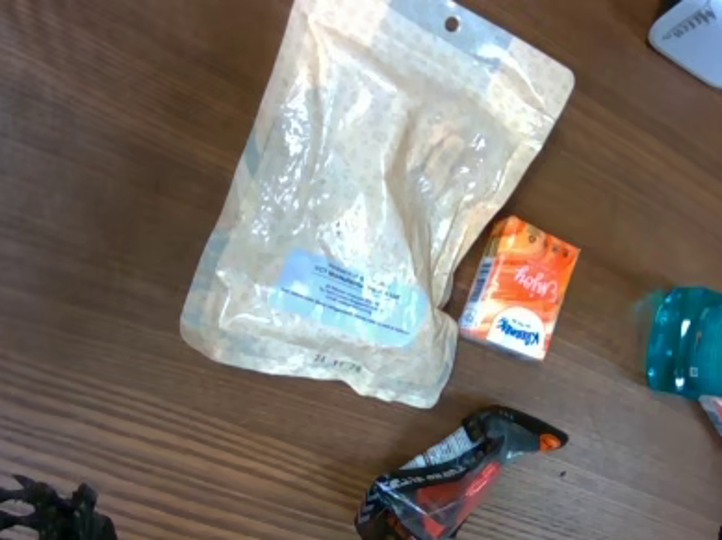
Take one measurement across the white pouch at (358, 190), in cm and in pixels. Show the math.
Real span ≈ 13.3 cm
Opposite edges: (245, 149), (477, 234)
Span in the image = sqrt((477 - 245)^2 + (234 - 149)^2) = 247 px
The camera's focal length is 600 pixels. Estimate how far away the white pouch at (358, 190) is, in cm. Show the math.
Distance from the camera = focal length * real span / span in the image = 600 * 13.3 / 247 = 32.3 cm
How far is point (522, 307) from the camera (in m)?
0.354
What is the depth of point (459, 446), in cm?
35.5
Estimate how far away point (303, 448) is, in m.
0.338
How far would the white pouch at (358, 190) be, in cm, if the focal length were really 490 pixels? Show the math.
Distance from the camera = focal length * real span / span in the image = 490 * 13.3 / 247 = 26.4 cm
